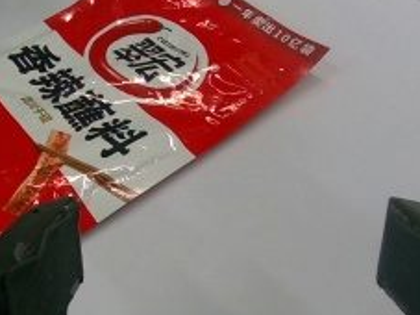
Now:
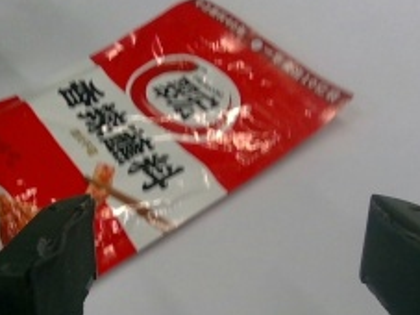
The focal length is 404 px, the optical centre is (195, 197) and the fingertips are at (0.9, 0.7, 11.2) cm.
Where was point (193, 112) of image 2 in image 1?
[157, 74]
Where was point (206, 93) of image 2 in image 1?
[171, 54]
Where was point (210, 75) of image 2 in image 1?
[175, 34]
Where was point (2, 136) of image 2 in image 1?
out of view
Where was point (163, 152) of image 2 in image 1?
[125, 117]
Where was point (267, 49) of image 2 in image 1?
[236, 5]
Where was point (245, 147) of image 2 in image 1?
[214, 108]
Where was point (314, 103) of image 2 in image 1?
[288, 59]
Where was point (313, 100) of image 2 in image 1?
[287, 57]
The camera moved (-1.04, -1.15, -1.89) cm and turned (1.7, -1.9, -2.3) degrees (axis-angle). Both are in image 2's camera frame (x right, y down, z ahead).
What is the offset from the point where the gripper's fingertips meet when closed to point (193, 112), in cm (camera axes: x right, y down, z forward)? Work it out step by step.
Same point in image 1: (157, 74)
Lens distortion: small
Corrected for the turn = (157, 74) rotated by (-1.7, 1.9, 2.3) degrees = (175, 86)
Disparity in y = 86 - 112 = -26 px
Pixels from centre = 86 - 197 = -111 px
Depth = (focal length * move down - pixels from centre * move ahead) / disparity = (404 * (-1.15) - (-111) * (-1.89)) / (-26) = (-464.6 - 209.79) / (-26) = -674.39 / (-26) = 25.9 cm
Right of the camera = (x - centre x) * depth / focal length = (193 - 195) * 25.9 / 404 = -0.1 cm
Down from the camera = (y - centre y) * depth / focal length = (112 - 197) * 25.9 / 404 = -5.4 cm
Offset = (right, down, depth) - fingertips = (-0.1, -5.4, 25.9) - (0.9, 0.7, 11.2) = (-1.0, -6.1, 14.7) cm
If I closed now, would that point be between the fingertips? no
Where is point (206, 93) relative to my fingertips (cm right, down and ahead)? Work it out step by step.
Same point in image 1: (171, 54)
Lens distortion: small
Corrected for the turn = (171, 54) rotated by (-1.7, 1.9, 2.3) degrees = (190, 67)
Disparity in y = 67 - 93 = -26 px
Pixels from centre = 67 - 197 = -130 px
Depth = (focal length * move down - pixels from centre * move ahead) / disparity = (404 * (-1.15) - (-130) * (-1.89)) / (-26) = (-464.6 - 245.7) / (-26) = -710.3 / (-26) = 27.3 cm
Right of the camera = (x - centre x) * depth / focal length = (206 - 195) * 27.3 / 404 = 0.7 cm
Down from the camera = (y - centre y) * depth / focal length = (93 - 197) * 27.3 / 404 = -7.0 cm
Offset = (right, down, depth) - fingertips = (0.7, -7.0, 27.3) - (0.9, 0.7, 11.2) = (-0.2, -7.7, 16.1) cm
If I closed now, would that point be between the fingertips? no
